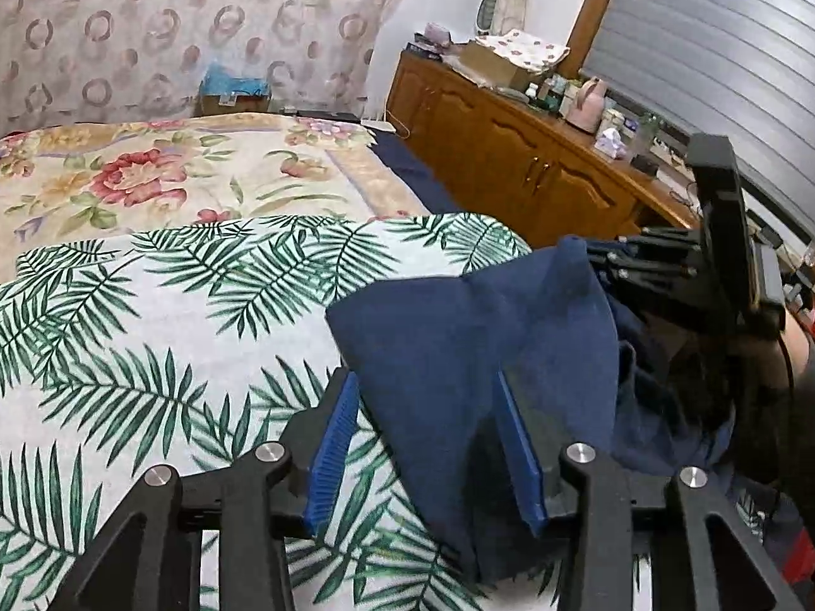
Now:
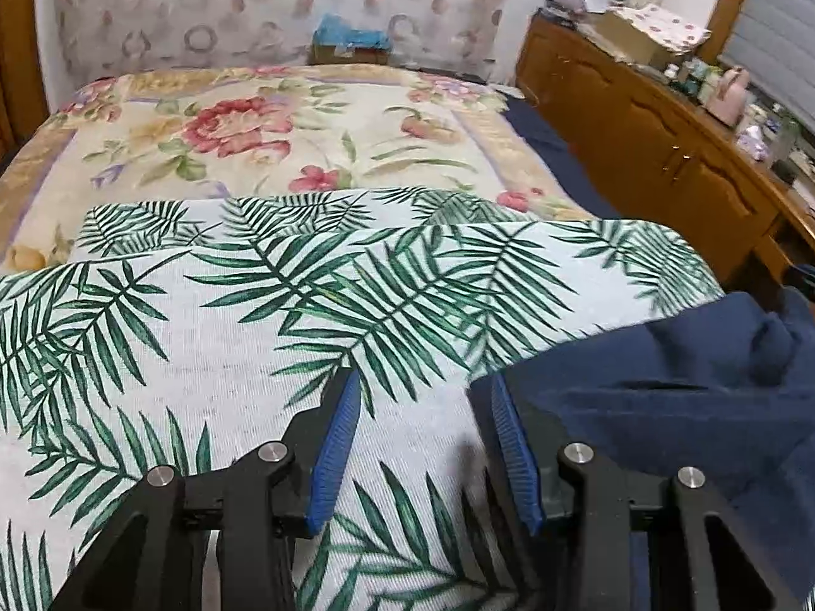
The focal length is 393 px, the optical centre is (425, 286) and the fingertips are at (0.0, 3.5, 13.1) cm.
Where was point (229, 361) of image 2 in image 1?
[180, 313]
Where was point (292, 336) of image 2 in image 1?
[216, 296]
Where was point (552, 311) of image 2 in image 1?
[381, 272]
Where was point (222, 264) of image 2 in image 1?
[167, 261]
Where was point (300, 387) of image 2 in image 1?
[224, 323]
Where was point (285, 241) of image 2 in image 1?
[205, 244]
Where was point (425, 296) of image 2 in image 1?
[296, 269]
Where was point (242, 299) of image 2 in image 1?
[183, 280]
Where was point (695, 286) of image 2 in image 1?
[506, 253]
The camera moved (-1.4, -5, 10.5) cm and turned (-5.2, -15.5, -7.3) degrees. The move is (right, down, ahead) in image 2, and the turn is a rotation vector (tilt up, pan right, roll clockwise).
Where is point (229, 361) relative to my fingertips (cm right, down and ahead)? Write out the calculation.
Same point in image 1: (180, 313)
Lens distortion: too large to triangulate
Depth by eye ≈ 14.0 cm
Right of the camera ≈ -7.8 cm
Down from the camera ≈ 3.0 cm
Offset = (right, down, depth) − fingertips = (-7.8, 3.0, 14.0) − (0.0, 3.5, 13.1) = (-7.8, -0.5, 0.9) cm
Would the fingertips close on that exact spot? no
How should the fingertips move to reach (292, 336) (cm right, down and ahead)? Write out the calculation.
Same point in image 1: (216, 296)
Lens distortion: noticeable, but triangulation still works here
Corrected for the turn = (216, 296) rotated by (5.2, 15.5, 7.3) degrees = (340, 243)
Parallax in y = 243 − 336 = -93 px
Pixels from centre = 243 − 286 = -43 px
Depth = (focal length × move down − pixels from centre × move ahead) ÷ parallax = (393 × (-5) − (-43) × 10.5) ÷ (-93) = (-1965 − (-451.5)) ÷ (-93) = -1513.5 ÷ (-93) = 16.3 cm
Right of the camera ≈ -5.8 cm
Down from the camera ≈ 2.1 cm
Offset = (right, down, depth) − fingertips = (-5.8, 2.1, 16.3) − (0.0, 3.5, 13.1) = (-5.8, -1.4, 3.2) cm
Would the fingertips close on that exact spot? no
